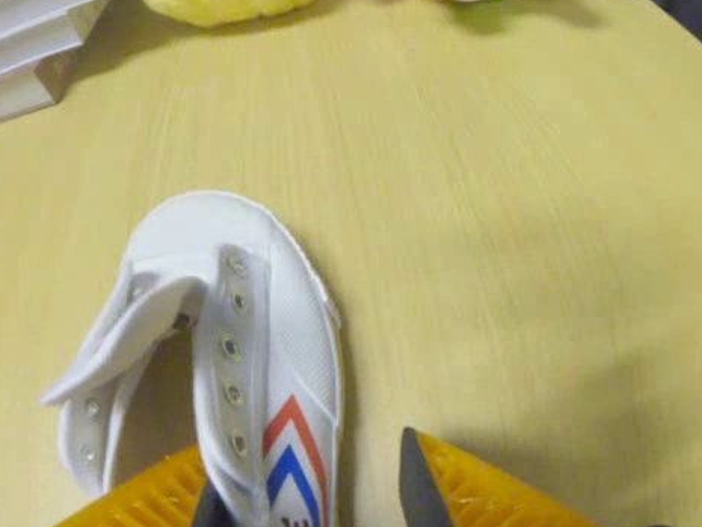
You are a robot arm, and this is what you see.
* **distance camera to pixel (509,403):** 7.3 inches.
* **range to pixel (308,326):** 7.2 inches.
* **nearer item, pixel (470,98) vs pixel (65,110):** Pixel (470,98).
